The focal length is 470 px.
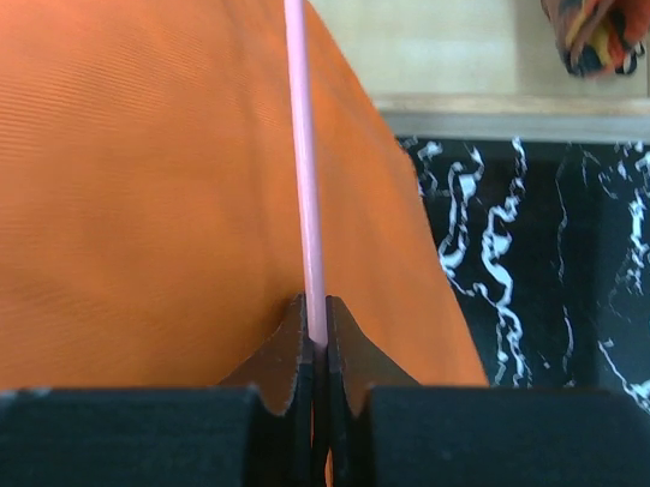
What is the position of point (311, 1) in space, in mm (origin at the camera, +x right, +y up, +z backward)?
(-14, 256, -497)

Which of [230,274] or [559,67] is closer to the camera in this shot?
[230,274]

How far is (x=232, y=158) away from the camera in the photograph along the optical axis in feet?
0.452

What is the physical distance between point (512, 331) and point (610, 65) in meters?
0.217

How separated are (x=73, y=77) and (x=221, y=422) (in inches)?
3.91

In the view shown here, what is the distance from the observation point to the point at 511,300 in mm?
405

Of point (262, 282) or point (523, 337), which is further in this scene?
point (523, 337)

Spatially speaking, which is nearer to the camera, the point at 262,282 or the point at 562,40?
the point at 262,282

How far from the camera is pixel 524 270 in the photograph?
0.408 metres

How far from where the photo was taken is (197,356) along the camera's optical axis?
0.375 feet

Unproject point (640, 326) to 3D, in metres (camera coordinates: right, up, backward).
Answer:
(0.261, -0.069, -0.382)

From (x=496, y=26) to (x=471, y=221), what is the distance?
19.6 cm

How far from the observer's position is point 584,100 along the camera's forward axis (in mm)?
381

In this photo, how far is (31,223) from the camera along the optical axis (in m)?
0.089

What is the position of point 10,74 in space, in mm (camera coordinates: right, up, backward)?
(-63, 34, -93)

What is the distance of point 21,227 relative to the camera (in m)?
0.087

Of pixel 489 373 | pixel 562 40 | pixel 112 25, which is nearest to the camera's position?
pixel 112 25

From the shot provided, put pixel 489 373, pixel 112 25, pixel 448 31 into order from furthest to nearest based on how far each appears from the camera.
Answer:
1. pixel 448 31
2. pixel 489 373
3. pixel 112 25

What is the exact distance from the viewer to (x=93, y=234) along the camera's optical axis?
98mm

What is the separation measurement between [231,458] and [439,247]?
409 mm

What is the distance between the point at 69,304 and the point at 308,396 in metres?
0.052

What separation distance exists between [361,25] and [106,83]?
0.425 meters

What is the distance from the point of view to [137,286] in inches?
4.06
